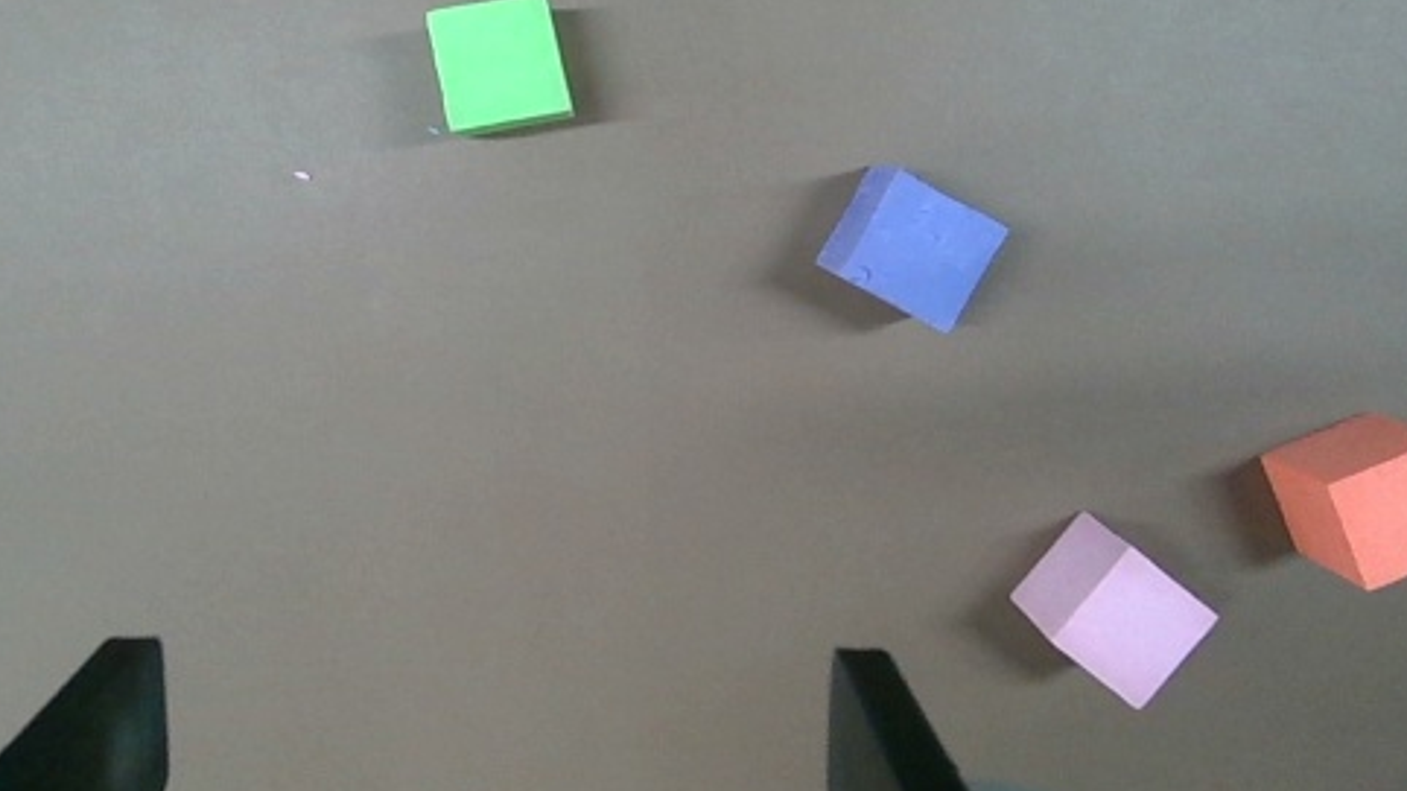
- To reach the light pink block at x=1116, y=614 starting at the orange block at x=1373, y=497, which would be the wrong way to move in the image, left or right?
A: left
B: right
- B
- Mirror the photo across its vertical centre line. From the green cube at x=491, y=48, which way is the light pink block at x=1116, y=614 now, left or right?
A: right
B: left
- B
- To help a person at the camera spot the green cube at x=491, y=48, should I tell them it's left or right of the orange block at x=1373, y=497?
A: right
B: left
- B
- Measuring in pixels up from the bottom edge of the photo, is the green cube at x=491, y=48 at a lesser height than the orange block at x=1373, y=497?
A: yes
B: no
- B
